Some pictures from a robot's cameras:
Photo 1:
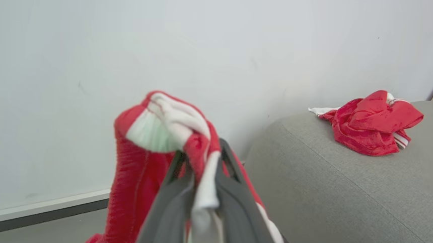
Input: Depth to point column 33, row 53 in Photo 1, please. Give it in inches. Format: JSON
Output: {"value_in": 16.0}
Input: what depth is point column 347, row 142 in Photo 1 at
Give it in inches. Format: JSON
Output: {"value_in": 22.1}
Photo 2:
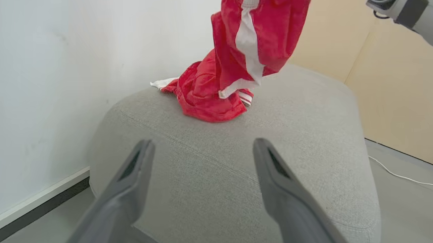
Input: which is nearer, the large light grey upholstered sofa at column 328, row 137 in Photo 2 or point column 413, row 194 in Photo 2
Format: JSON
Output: {"value": "large light grey upholstered sofa at column 328, row 137 in Photo 2"}
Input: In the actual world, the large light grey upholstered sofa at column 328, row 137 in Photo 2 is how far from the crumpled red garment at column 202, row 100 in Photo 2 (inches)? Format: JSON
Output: {"value_in": 10.5}
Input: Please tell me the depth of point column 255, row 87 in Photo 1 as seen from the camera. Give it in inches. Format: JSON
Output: {"value_in": 28.9}
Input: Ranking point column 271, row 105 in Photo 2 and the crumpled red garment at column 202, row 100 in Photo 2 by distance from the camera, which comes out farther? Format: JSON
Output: {"value": "point column 271, row 105 in Photo 2"}
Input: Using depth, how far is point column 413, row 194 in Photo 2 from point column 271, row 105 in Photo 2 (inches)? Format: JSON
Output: {"value_in": 41.8}
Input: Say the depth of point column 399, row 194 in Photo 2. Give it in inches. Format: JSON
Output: {"value_in": 45.2}
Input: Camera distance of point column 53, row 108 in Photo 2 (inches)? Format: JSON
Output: {"value_in": 19.5}
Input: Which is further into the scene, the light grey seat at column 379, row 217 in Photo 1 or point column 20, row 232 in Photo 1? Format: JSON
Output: {"value": "point column 20, row 232 in Photo 1"}
